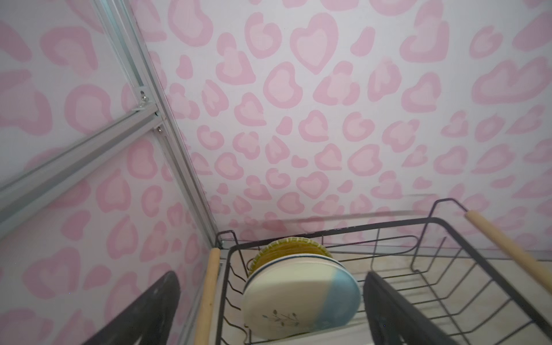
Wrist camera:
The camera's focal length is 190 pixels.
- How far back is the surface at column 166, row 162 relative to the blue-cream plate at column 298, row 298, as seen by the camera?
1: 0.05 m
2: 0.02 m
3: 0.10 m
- 3
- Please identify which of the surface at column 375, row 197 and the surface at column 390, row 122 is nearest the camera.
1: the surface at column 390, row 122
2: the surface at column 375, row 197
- 1
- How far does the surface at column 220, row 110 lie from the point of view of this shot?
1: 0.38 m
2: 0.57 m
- 1
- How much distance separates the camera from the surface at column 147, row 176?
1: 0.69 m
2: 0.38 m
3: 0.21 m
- 2
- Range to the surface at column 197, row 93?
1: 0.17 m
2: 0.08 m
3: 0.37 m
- 3
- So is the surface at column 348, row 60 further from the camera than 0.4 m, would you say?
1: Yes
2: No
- 2
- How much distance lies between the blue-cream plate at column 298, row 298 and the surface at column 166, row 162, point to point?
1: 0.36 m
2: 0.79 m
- 1
